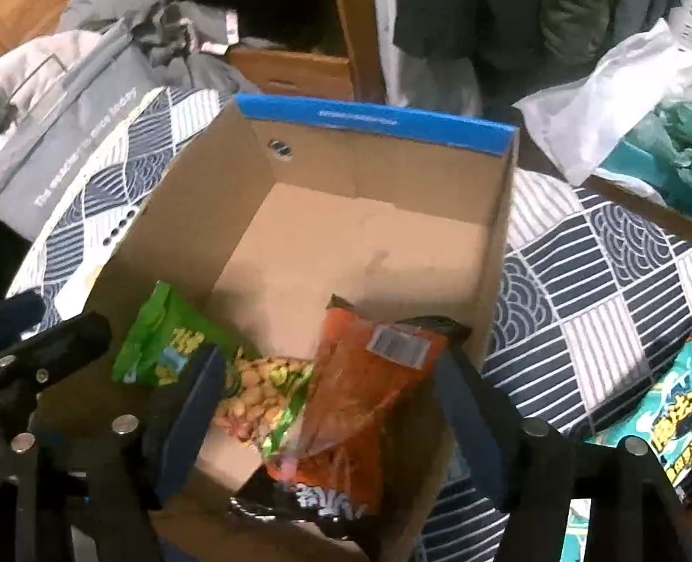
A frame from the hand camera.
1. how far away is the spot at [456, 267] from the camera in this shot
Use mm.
288
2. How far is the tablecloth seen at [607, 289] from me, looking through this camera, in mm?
247
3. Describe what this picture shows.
Dark gripper fingers reach over an open cardboard box holding colorful snack packets, on a navy and white patterned cloth, with clothes and plastic bags around it.
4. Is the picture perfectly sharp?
No, it looks somewhat soft and grainy, so small details are hard to make out.
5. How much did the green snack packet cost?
I can't tell its price from the photo.
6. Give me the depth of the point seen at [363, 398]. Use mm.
194
